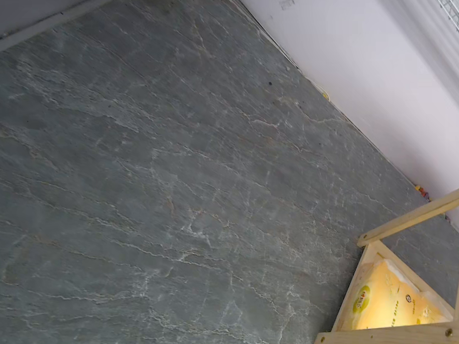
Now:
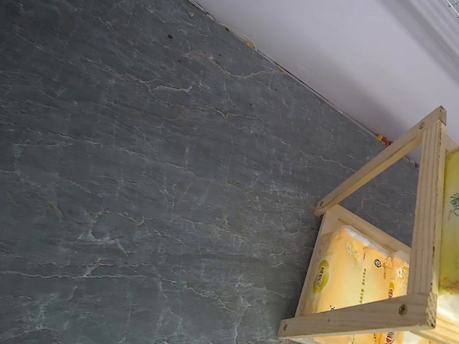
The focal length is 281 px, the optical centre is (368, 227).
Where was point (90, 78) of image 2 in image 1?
[211, 107]
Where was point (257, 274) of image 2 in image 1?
[304, 287]
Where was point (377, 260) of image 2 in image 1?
[408, 295]
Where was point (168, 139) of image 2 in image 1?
[256, 162]
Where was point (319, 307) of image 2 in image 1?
[358, 326]
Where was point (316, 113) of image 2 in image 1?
[369, 159]
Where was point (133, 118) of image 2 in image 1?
[235, 141]
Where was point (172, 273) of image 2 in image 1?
[241, 272]
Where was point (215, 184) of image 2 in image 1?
[284, 204]
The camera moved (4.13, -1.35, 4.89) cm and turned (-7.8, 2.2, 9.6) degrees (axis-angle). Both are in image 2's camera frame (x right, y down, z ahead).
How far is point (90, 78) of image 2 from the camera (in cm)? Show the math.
Match in image 1: (211, 107)
Lens distortion: small, but non-square pixels can throw off triangulation
Depth ≈ 28.7 cm
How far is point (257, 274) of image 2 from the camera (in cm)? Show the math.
Match in image 1: (304, 287)
Lens distortion: small
With the camera's turn undone = (304, 287) rotated by (7.8, -2.2, -9.6) degrees = (302, 259)
Parallax in x = 302 - 257 = 45 px
Pixels from centre = 302 - 368 = -66 px
Depth = (focal length × move right - pixels from centre × move ahead) / parallax = (281 × 4.13 - (-66) × 4.89) / 45 = (1160.53 - (-322.74)) / 45 = 1483.27 / 45 = 33.0 cm
